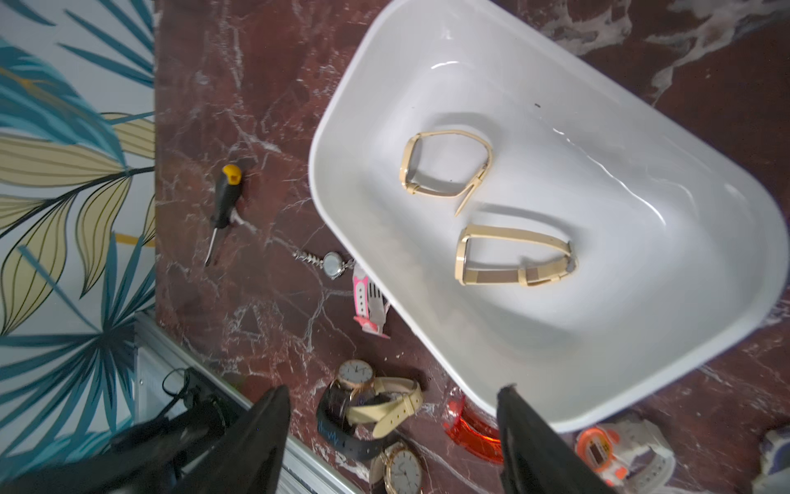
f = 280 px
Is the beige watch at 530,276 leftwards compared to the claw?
no
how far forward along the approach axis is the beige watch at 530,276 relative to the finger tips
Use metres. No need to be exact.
0.11
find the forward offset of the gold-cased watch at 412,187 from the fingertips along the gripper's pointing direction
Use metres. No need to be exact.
0.16
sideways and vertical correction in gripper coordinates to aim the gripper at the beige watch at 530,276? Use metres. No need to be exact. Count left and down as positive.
-0.10, 0.02
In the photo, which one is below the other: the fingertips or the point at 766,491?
the point at 766,491
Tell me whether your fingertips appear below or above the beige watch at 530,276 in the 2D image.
below
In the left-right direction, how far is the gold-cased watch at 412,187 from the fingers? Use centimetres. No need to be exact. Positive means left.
-2
